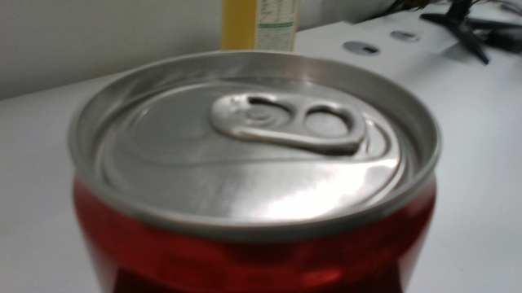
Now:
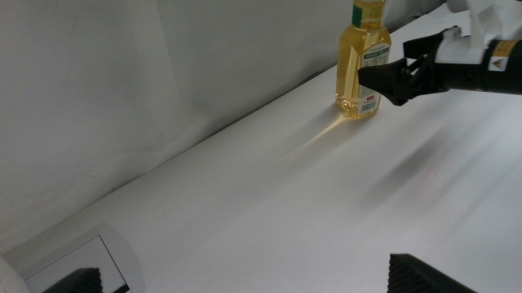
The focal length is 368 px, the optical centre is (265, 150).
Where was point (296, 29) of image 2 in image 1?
out of view
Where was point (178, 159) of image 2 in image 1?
out of view
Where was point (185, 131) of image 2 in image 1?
out of view
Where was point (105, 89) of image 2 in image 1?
out of view
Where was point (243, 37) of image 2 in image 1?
out of view
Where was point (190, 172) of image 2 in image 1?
out of view
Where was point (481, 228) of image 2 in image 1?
out of view
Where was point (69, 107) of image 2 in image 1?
out of view
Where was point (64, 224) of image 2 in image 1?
out of view
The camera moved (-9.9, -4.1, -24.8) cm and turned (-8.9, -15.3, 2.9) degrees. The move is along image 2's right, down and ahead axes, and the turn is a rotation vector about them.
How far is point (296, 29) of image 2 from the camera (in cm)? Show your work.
Same point in image 1: out of view, so can't triangulate
Depth ≈ 55.4 cm
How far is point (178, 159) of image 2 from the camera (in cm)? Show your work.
Same point in image 1: out of view, so can't triangulate
Depth ≈ 55.1 cm
